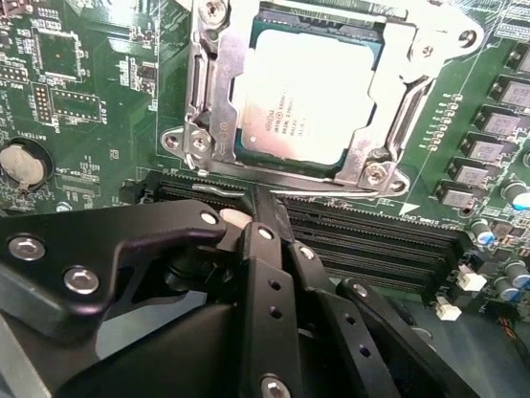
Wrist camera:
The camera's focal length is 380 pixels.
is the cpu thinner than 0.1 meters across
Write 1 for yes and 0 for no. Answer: 1
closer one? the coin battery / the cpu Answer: cpu
